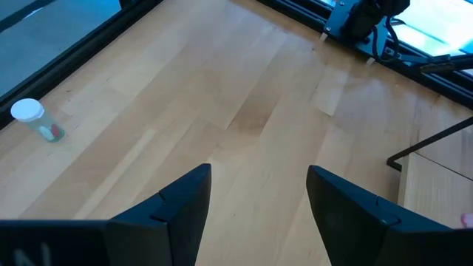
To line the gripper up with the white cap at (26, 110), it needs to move 24.1 cm left.
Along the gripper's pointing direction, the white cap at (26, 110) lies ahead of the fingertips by 15.3 cm.
